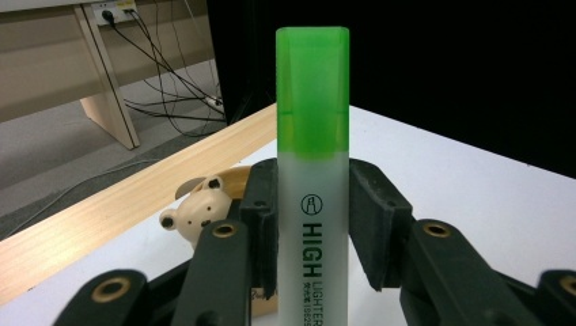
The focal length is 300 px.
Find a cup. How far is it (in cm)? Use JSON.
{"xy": [201, 209], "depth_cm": 14.1}
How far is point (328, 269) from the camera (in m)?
0.092
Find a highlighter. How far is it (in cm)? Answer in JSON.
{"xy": [313, 169], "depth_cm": 8.9}
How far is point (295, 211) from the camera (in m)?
0.091
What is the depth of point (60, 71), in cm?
132.8
